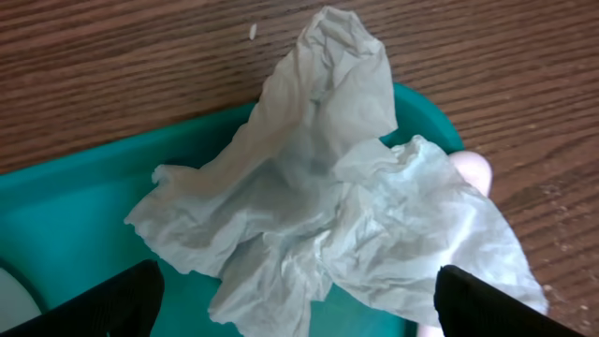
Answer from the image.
Q: Are the gripper fingertips closer than 0.07 meters to the teal tray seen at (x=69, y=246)?
A: Nope.
